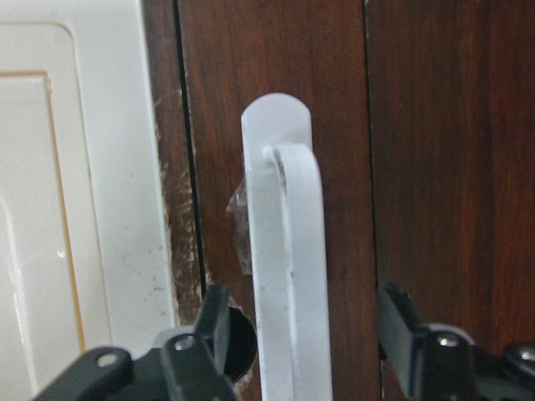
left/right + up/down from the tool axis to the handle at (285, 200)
Slide 0.7 centimetres left and 4.2 centimetres up.
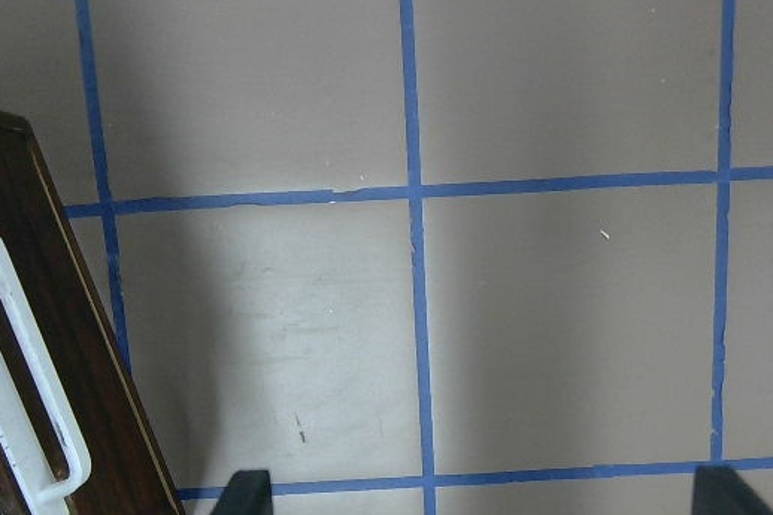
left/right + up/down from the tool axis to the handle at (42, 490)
Slide 23.9 centimetres left and 11.1 centimetres down.
